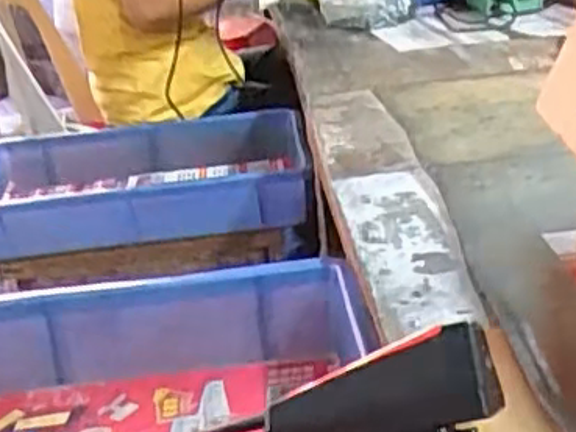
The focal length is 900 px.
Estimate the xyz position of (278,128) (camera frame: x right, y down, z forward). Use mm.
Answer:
(-13, -126, 1302)

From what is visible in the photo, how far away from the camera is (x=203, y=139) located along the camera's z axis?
4.359ft

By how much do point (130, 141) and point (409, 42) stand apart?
1.410 ft

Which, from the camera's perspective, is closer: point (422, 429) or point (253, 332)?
point (422, 429)

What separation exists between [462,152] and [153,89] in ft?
2.612

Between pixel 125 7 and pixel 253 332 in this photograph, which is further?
pixel 125 7

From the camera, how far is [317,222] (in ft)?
3.515

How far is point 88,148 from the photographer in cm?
133.1

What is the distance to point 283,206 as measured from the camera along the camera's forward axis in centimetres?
107.0

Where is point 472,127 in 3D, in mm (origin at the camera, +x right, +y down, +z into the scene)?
(172, -83, 835)

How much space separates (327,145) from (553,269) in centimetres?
34.6

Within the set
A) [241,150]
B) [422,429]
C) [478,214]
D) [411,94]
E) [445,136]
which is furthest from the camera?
[241,150]

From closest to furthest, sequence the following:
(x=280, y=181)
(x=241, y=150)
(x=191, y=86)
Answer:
1. (x=280, y=181)
2. (x=241, y=150)
3. (x=191, y=86)

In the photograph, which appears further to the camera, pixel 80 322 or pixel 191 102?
pixel 191 102

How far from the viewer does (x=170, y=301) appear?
26.18 inches

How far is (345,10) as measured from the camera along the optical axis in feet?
4.629

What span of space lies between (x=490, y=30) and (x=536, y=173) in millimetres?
645

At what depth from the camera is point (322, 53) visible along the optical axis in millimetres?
1207

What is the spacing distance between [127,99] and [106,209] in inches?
19.57

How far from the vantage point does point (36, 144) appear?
4.315 feet

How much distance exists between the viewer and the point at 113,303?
65.8 centimetres

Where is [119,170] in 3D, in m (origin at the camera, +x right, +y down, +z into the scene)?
(-0.244, -0.066, 1.335)

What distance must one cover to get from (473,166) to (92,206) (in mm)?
524
